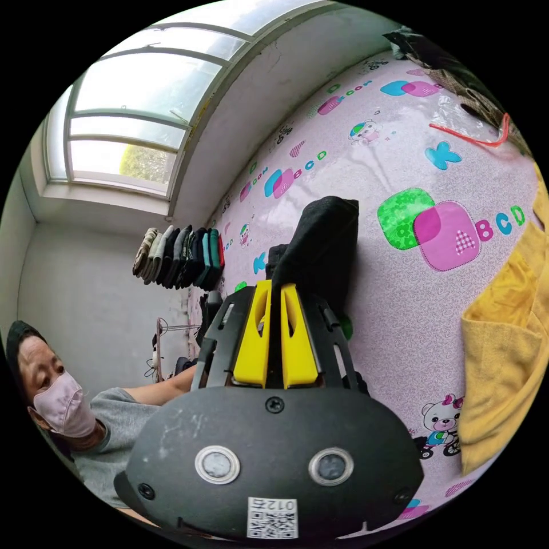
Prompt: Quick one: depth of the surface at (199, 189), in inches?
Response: Roughly 57.3 inches from the viewpoint.

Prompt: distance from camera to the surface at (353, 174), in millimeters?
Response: It's 472 millimeters away.

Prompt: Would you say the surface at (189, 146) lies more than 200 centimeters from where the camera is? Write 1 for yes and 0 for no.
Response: 0

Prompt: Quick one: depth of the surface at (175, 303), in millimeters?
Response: The surface at (175, 303) sits about 2181 millimeters away.

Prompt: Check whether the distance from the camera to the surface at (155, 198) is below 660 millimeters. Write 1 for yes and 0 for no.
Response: 0

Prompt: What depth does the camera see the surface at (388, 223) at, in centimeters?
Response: I'd say 37.6 centimeters.

